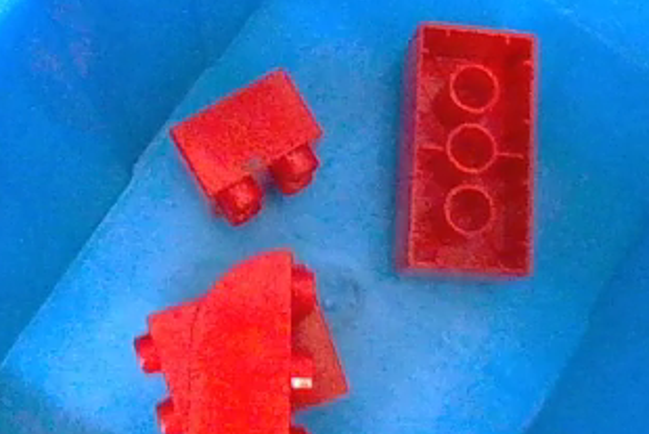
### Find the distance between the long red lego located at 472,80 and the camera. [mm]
Close to 216 millimetres.

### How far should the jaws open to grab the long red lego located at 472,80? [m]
It's about 0.034 metres across.

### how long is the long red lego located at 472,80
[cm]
About 6.5 centimetres.

